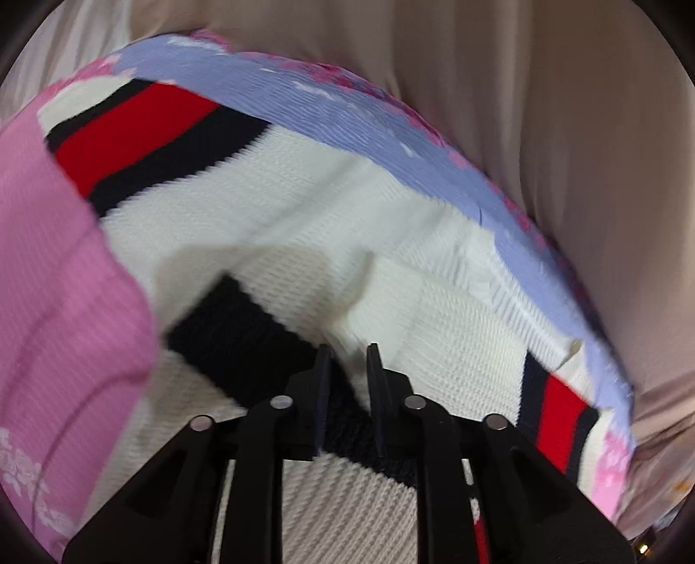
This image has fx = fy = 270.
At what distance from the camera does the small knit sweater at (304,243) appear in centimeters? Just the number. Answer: 15.7
